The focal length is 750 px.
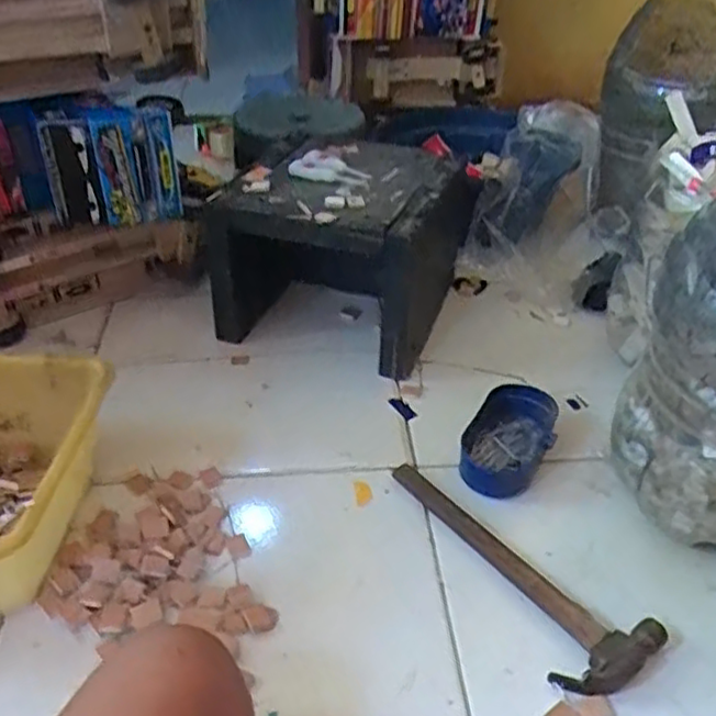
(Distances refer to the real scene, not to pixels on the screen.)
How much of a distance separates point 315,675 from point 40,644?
0.796 ft

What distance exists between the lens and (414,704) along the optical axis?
60.1cm

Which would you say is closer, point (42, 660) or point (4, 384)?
point (42, 660)

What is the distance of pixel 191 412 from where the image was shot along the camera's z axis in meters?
0.921

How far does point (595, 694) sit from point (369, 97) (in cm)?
112.5

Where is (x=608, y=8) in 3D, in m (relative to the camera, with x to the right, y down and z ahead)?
(0.560, -0.781, 1.672)

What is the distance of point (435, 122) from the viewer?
4.565 ft

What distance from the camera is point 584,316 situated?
41.54 inches

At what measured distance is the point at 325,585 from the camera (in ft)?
2.307

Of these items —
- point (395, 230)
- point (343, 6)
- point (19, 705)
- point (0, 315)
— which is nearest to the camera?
point (19, 705)

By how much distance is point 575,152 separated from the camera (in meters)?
1.221

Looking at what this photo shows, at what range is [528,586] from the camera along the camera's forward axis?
0.662 meters

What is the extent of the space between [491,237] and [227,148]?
0.755 meters

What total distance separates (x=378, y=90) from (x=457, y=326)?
1.914 ft

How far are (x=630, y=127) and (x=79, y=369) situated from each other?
879 millimetres

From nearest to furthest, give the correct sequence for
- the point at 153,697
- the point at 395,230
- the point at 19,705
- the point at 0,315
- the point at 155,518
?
the point at 153,697 < the point at 19,705 < the point at 155,518 < the point at 395,230 < the point at 0,315

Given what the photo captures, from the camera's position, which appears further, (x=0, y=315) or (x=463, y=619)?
(x=0, y=315)

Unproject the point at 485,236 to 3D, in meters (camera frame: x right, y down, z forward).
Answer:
(0.183, -0.173, 1.070)

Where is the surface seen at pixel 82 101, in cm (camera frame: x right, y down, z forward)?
(-34.0, -31.7, 92.4)

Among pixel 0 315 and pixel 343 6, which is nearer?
pixel 0 315

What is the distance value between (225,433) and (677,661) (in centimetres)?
53.1

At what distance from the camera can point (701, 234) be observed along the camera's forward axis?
2.041 feet

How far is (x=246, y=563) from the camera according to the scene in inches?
28.25
